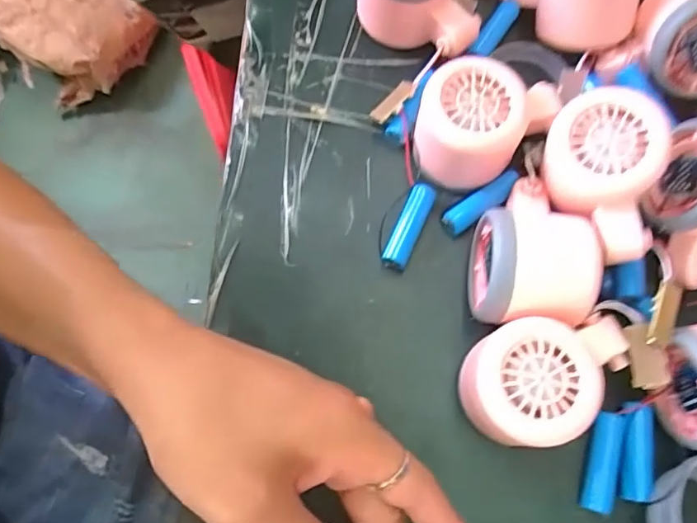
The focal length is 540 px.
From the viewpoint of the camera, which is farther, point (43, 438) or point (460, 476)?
point (43, 438)

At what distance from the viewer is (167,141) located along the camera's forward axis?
1166 millimetres

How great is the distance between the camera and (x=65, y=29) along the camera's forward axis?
1049mm

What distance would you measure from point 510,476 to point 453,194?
0.16 meters

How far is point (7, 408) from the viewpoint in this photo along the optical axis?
0.40 metres

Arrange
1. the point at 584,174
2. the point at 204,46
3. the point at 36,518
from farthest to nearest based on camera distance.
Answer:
the point at 204,46, the point at 36,518, the point at 584,174

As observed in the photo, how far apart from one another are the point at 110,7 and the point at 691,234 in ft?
3.74

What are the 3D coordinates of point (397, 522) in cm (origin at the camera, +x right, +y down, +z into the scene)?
(2.1, 11.3, 23.1)

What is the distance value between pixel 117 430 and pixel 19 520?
8.1 cm

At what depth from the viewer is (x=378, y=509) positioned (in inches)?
9.00

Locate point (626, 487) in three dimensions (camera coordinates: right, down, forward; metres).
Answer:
(0.143, 0.116, 0.267)

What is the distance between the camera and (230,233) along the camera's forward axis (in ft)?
1.03

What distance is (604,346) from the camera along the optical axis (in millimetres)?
260

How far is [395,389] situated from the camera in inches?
11.79

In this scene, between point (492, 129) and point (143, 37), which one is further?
point (143, 37)

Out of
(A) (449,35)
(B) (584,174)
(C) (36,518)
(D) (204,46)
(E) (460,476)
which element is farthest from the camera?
(D) (204,46)

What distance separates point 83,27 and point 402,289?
1017 millimetres

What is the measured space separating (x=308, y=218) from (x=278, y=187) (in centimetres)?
2.6

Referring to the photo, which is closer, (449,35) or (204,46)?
(449,35)

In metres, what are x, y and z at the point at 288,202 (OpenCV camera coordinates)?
(-0.035, -0.035, 0.322)

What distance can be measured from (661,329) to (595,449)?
0.232 ft

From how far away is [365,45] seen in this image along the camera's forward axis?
1.165 feet

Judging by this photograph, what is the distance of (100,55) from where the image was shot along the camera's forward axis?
1.07m
